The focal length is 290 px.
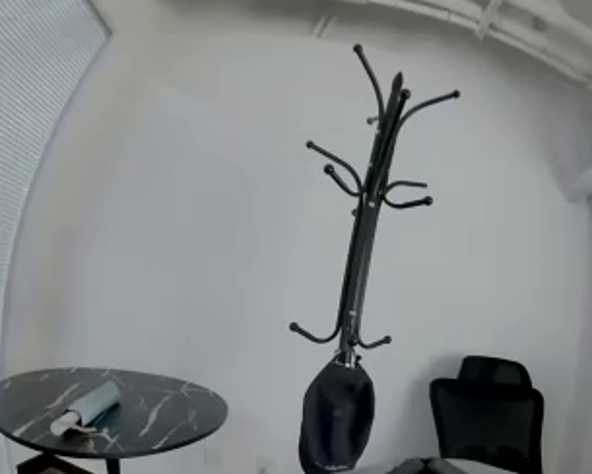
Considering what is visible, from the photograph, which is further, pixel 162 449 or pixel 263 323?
pixel 263 323

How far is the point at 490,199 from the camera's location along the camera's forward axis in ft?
4.153

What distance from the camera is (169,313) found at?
1.348 m

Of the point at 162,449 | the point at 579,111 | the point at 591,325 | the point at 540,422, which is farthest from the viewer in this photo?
the point at 579,111

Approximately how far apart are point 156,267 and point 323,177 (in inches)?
33.59

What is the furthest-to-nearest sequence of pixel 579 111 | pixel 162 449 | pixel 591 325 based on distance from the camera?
pixel 579 111 → pixel 591 325 → pixel 162 449

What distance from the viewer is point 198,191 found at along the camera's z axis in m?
1.496

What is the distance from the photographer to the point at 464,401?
35.23 inches

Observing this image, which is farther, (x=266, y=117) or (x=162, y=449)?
(x=266, y=117)

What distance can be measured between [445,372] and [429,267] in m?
0.491

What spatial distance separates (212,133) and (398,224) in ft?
3.377

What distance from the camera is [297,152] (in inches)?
58.01

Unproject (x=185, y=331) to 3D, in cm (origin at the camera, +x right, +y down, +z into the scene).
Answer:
(-50.1, 38.3, 131.3)

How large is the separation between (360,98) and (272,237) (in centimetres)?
84.8

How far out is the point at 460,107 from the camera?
144.3cm

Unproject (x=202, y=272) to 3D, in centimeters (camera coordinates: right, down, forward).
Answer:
(-41.2, 14.6, 137.3)

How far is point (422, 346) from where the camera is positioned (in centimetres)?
112.1

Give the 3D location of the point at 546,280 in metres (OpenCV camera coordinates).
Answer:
(1.222, 0.159, 1.095)

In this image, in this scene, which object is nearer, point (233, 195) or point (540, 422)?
point (540, 422)

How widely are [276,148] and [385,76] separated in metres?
0.712

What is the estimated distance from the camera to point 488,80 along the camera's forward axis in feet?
4.881

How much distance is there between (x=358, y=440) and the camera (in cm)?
45.0

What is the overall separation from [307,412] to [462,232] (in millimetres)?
1136
